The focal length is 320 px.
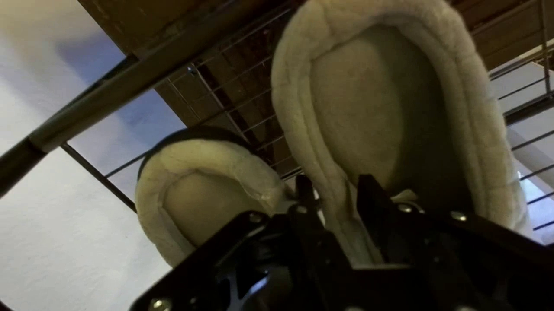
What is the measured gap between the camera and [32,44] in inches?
24.91

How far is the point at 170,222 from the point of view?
173 mm

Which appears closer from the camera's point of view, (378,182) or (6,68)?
(378,182)

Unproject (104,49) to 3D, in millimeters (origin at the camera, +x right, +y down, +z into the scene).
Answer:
(-452, -280, 826)

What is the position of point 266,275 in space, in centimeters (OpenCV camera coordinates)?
(-0.5, 4.5, 12.2)

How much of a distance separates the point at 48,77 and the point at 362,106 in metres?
0.703

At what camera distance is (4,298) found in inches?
16.75

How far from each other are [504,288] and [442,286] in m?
0.043

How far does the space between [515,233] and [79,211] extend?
0.643m

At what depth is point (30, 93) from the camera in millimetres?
582

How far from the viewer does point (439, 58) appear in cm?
13.2

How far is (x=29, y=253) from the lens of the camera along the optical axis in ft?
1.557

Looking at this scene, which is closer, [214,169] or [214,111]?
[214,169]

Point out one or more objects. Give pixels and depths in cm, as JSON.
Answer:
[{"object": "grey slide", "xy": [381, 99], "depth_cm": 15.6}]

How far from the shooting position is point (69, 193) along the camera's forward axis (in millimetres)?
572

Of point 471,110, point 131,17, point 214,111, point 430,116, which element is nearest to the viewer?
point 471,110

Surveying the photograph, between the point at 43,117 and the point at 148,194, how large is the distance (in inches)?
22.40

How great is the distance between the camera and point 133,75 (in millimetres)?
166
